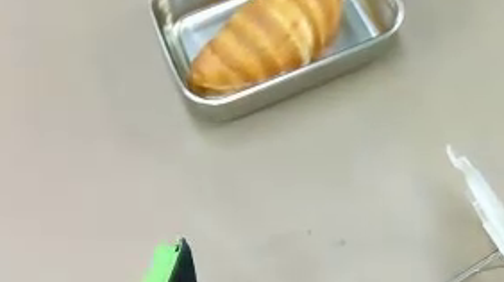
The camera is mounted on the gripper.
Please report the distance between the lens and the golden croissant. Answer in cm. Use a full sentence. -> The golden croissant has a depth from the camera of 51.0 cm.
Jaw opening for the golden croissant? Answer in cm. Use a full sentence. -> From the image, the width of the golden croissant is estimated at 6.5 cm.
